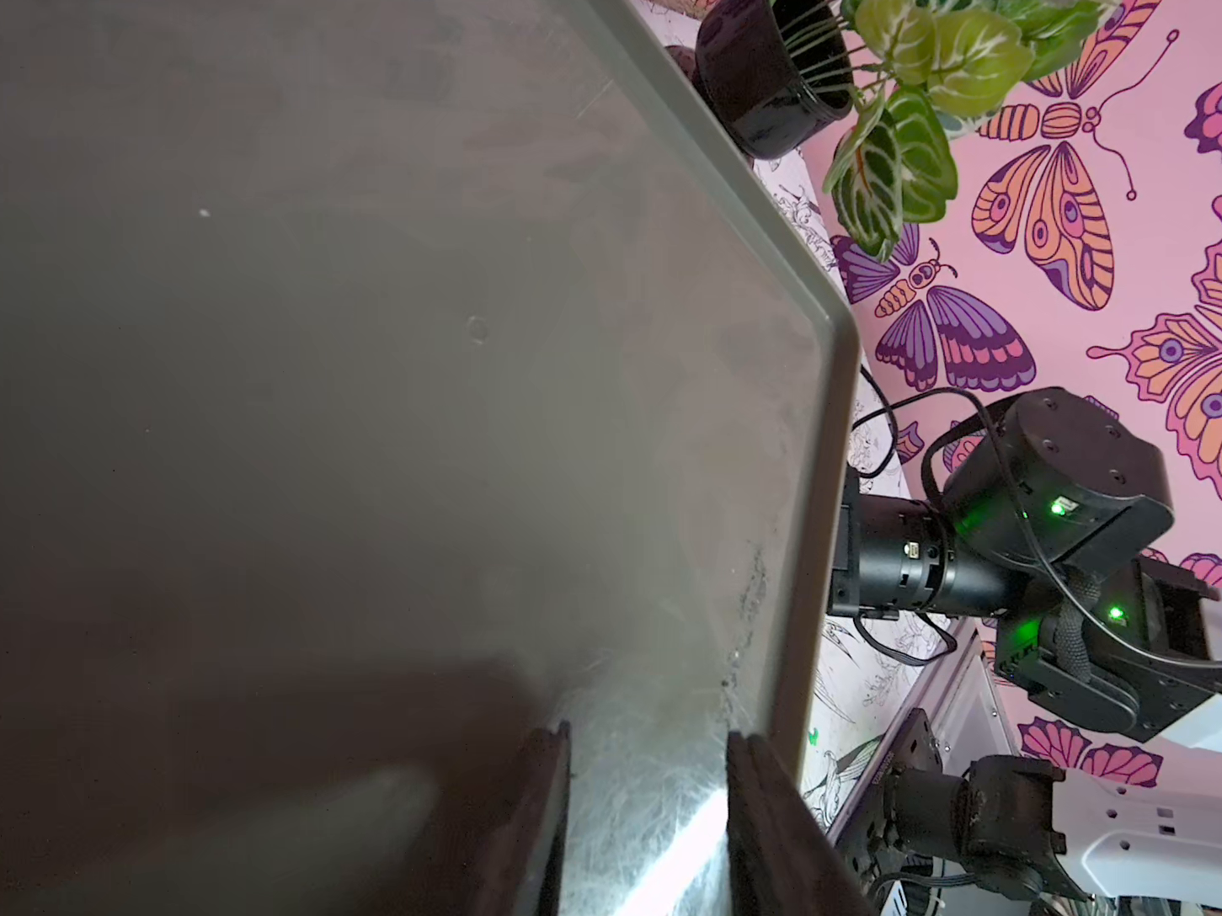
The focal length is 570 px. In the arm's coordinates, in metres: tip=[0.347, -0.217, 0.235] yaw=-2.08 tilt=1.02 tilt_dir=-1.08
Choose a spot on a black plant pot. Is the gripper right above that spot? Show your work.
Black plant pot: pixel (753, 86)
Going straight down, the gripper lands at: (653, 762)
Offset right in the picture ≈ 0.134 m
Offset up in the picture ≈ 0.300 m
Picture right, in the arm's axes = (cos(yaw), sin(yaw)) = (cos(-2.08), sin(-2.08)) = (-0.487, -0.873)
Picture up, in the arm's axes = (-sin(yaw), cos(yaw)) = (0.873, -0.487)
Move = offset right * picture right + offset up * picture up = 0.134 * (-0.487, -0.873) + 0.300 * (0.873, -0.487) = (0.197, -0.263) m
Target = tip + move = (0.347, -0.217) + (0.197, -0.263) = (0.544, -0.480) m
Length of the move = sqrt(0.197^2 + (-0.263)^2) = 0.329 m
Lined up (within 0.02 m)? 0.329 >= 0.02, so no
